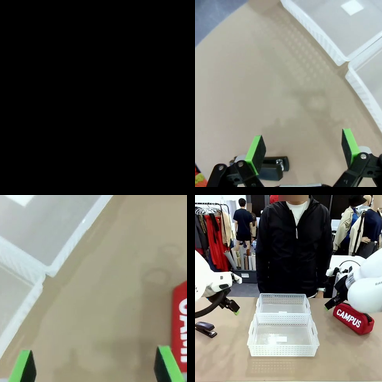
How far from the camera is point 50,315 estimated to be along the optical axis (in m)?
0.313

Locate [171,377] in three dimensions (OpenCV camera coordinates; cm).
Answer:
(3.8, 4.4, 10.0)

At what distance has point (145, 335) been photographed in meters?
0.319

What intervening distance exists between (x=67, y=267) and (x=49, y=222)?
0.081m

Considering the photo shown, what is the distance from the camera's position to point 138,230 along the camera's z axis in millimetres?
353

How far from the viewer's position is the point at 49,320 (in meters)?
0.312

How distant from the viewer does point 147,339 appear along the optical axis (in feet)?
1.042

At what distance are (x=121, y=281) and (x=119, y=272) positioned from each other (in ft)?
0.044

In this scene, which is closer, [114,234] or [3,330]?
[3,330]

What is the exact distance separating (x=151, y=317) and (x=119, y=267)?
0.089 meters

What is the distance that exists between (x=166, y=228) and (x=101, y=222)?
110mm

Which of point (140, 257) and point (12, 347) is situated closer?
point (12, 347)

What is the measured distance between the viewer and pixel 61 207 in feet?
1.144

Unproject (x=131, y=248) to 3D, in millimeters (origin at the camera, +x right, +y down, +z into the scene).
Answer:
(59, -62, 345)

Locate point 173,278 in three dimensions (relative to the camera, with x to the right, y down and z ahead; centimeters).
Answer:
(12.6, -1.7, 34.1)

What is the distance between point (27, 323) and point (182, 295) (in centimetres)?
22.5

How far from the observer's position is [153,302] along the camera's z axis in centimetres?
33.0

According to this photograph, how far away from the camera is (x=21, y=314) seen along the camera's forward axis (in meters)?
0.240

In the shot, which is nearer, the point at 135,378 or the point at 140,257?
the point at 135,378

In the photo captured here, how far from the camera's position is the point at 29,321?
309mm

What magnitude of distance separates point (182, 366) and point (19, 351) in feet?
0.759
